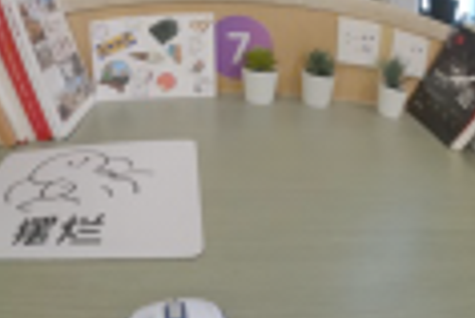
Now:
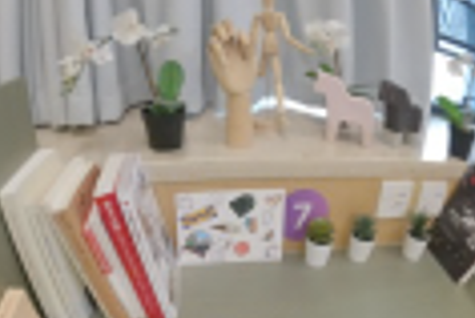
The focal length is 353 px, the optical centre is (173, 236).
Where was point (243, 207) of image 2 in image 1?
[165, 33]
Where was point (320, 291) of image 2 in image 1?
[255, 121]
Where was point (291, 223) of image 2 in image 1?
[226, 56]
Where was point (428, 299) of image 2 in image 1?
[408, 150]
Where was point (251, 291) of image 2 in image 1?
[166, 117]
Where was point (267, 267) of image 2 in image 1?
[197, 102]
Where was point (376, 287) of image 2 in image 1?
[334, 127]
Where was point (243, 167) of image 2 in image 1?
out of view
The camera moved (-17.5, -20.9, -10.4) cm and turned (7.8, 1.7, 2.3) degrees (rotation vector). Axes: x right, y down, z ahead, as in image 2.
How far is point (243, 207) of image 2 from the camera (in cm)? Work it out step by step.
In image 1: (165, 33)
Lens distortion: too large to triangulate
Estimated depth ≈ 66.3 cm
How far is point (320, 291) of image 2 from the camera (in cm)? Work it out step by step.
In image 1: (255, 121)
Lens distortion: too large to triangulate
Estimated depth ≈ 61.5 cm
